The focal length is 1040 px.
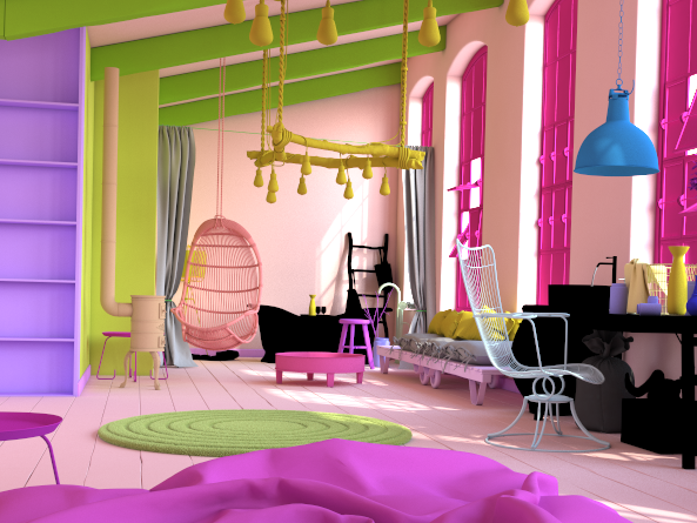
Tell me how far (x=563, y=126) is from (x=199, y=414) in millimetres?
4474

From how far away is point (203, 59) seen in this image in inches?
395

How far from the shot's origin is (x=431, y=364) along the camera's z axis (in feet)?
31.9

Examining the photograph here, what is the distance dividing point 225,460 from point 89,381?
7.71 metres

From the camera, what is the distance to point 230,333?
10.1m

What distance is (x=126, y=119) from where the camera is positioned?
35.3 ft

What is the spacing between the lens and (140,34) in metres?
9.70

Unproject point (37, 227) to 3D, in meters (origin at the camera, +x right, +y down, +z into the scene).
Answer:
(-2.53, -0.27, 8.67)

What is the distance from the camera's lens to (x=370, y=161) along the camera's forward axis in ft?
32.4

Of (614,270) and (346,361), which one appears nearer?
(614,270)

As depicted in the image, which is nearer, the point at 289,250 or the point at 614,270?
the point at 614,270

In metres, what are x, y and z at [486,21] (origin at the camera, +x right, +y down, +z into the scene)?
(1.46, -2.52, 11.11)

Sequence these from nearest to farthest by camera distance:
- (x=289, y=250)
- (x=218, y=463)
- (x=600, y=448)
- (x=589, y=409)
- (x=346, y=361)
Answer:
(x=218, y=463)
(x=600, y=448)
(x=589, y=409)
(x=346, y=361)
(x=289, y=250)

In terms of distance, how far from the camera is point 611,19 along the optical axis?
8.09 metres

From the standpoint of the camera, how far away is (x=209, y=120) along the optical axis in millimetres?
14096

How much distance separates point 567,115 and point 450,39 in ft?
10.9

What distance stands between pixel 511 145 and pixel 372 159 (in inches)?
54.0

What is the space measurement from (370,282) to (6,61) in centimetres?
690

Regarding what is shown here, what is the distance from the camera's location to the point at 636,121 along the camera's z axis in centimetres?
765

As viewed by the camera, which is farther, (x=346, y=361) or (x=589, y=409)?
(x=346, y=361)

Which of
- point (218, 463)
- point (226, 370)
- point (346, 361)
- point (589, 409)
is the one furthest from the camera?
point (226, 370)

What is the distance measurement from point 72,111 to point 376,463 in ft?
22.2

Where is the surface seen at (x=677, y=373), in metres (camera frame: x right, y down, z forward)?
(2.20, 0.74, 6.84)
